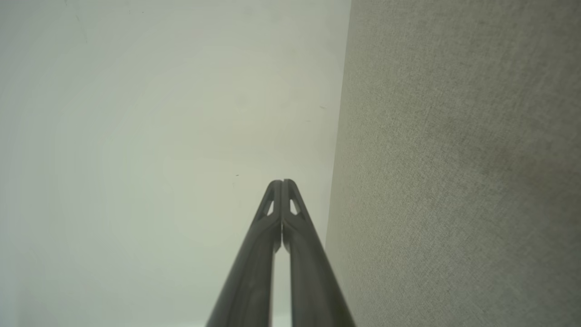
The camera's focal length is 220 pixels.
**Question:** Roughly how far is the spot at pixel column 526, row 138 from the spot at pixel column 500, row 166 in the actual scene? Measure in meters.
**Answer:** roughly 0.020 meters

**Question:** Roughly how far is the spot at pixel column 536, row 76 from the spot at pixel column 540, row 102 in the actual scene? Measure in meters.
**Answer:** roughly 0.013 meters

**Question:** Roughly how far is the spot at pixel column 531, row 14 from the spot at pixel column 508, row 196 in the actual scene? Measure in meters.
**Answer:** roughly 0.091 meters

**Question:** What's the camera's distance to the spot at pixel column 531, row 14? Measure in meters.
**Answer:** I'd say 0.098 meters.

